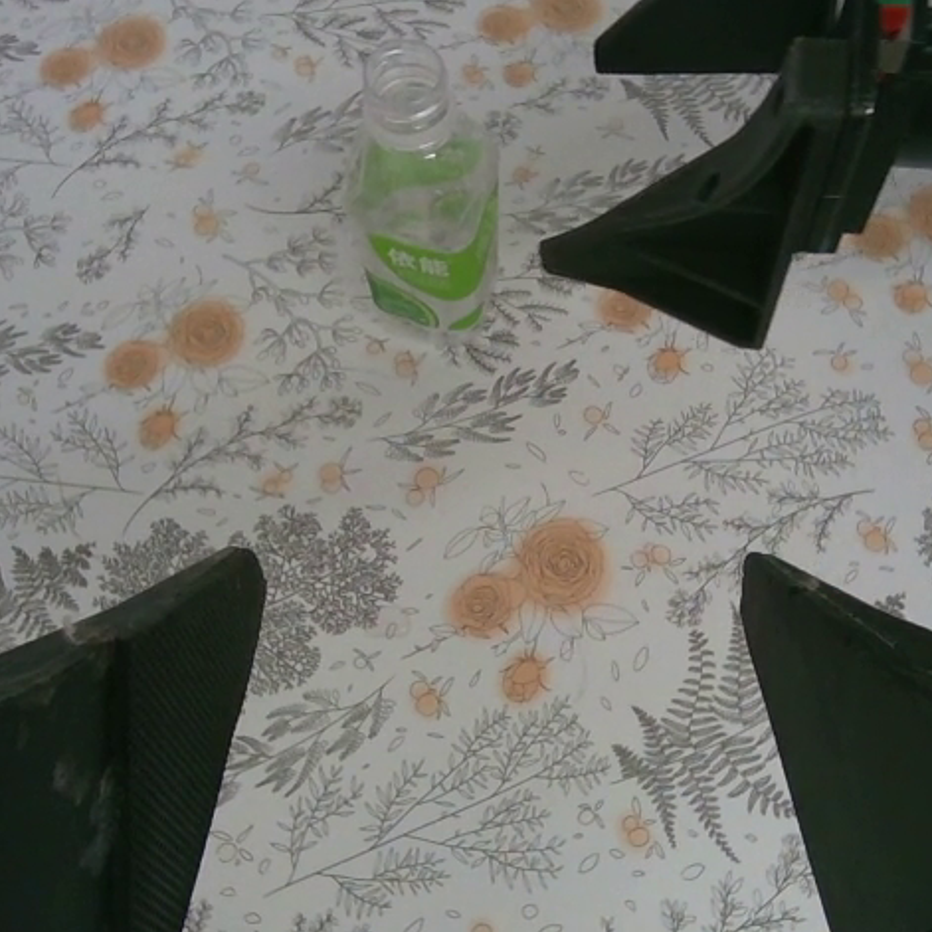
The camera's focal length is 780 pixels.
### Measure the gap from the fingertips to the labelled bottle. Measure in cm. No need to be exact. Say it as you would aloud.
nineteen centimetres

